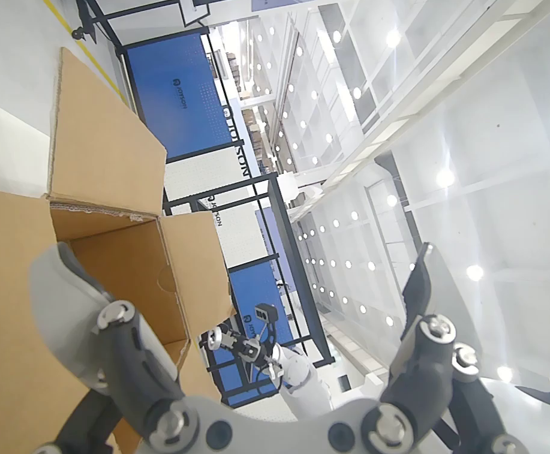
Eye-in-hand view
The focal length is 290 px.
[request] Hey, which is nearer the camera, pixel (x=76, y=242) or pixel (x=110, y=48)?
[reply] pixel (x=76, y=242)
[request] Hey, which is nearer the camera, pixel (x=87, y=18) or pixel (x=276, y=32)?
[reply] pixel (x=87, y=18)
[request] Hey, which is nearer the camera, pixel (x=524, y=94) or pixel (x=120, y=167)?
[reply] pixel (x=120, y=167)
[request] Check: pixel (x=206, y=219) nearer than 1 m to camera? Reply YES or NO.
[reply] YES
[request] Find the distance between pixel (x=87, y=18) and pixel (x=524, y=94). In m, please. Just the number.
[reply] 5.24
